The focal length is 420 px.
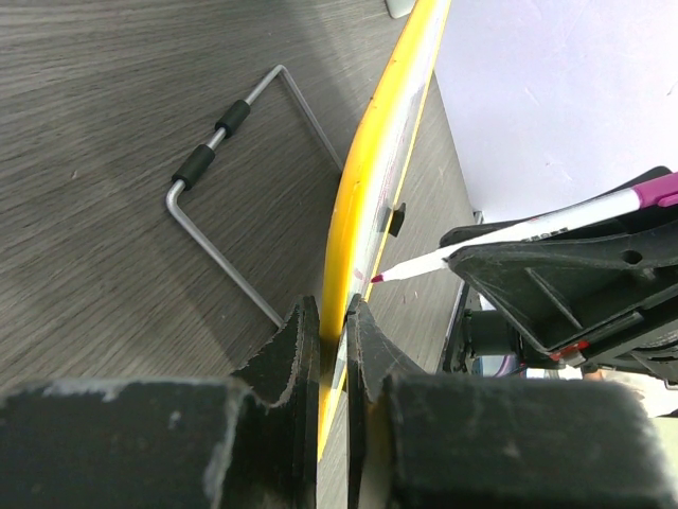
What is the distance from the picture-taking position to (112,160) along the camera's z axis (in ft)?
0.59

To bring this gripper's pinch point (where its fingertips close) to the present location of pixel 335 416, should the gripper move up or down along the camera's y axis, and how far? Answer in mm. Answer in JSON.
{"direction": "down", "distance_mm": 95}

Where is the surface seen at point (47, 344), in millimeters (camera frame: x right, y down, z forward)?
(-105, 31, 148)

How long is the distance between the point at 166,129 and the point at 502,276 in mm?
181

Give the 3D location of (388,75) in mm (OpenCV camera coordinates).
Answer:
(11, -42, 96)

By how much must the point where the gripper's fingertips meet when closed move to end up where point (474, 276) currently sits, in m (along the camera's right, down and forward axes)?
(0.069, -0.009, 0.054)

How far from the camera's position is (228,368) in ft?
0.71

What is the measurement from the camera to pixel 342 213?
85 millimetres

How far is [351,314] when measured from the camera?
0.12 metres

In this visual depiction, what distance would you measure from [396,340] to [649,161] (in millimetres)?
554

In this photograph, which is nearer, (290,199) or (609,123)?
(290,199)

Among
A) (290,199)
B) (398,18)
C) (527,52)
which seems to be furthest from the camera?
(527,52)

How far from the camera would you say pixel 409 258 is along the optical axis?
0.46 meters

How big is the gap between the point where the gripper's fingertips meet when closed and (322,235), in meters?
0.17

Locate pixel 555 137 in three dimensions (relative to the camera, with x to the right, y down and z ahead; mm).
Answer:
(355, -197, 680)

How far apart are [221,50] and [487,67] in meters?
0.54

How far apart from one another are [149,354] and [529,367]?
47.9 cm

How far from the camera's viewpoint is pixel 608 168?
0.68 metres

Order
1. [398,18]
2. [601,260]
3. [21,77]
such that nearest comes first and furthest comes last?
1. [21,77]
2. [601,260]
3. [398,18]

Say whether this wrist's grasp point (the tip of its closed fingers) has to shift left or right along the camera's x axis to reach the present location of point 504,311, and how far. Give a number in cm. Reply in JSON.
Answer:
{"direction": "right", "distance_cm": 8.8}

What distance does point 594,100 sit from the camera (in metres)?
0.63

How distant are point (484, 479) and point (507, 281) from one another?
192mm

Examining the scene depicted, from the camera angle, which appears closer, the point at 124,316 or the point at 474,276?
the point at 124,316

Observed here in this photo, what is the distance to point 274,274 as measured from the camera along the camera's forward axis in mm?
260

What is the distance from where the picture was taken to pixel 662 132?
62.5 centimetres

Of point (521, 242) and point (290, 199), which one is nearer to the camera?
point (521, 242)

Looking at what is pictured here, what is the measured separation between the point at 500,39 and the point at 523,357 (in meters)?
0.47
